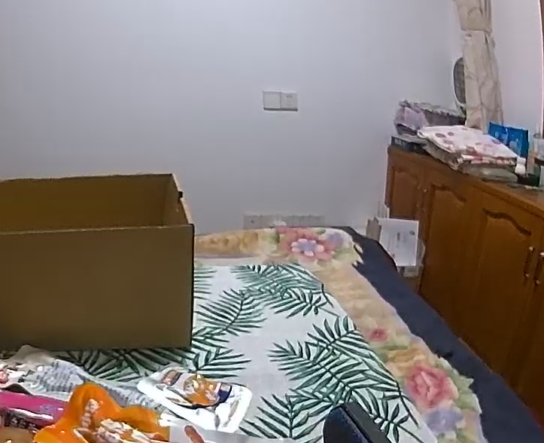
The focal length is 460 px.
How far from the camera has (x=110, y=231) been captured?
370 mm

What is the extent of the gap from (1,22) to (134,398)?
214.9cm

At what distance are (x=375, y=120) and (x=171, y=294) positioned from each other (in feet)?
7.03

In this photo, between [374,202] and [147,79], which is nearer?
[147,79]

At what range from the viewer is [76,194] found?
0.57 metres

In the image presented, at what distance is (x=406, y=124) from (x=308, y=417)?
2104 millimetres

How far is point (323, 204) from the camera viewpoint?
7.975 ft

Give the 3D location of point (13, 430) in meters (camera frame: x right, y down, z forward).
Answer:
(-0.163, 0.138, 0.246)

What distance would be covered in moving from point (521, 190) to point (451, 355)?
2.848 ft

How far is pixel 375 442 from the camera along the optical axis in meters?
0.09

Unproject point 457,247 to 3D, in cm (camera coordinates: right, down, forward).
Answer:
(77.5, 8.6, 180.8)

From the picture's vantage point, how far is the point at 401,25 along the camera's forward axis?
88.56 inches

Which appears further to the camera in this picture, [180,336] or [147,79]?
[147,79]

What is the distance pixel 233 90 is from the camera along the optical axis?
2.16m

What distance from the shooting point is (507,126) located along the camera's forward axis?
185.5cm

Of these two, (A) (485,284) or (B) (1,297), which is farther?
(A) (485,284)

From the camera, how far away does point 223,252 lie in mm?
1416

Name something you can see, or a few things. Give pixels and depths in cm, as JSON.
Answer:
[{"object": "flowered bedspread", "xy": [408, 341], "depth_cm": 98.1}, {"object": "orange pack", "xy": [122, 432], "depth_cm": 26.6}, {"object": "palm-leaf cloth", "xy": [265, 311], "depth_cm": 51.6}]
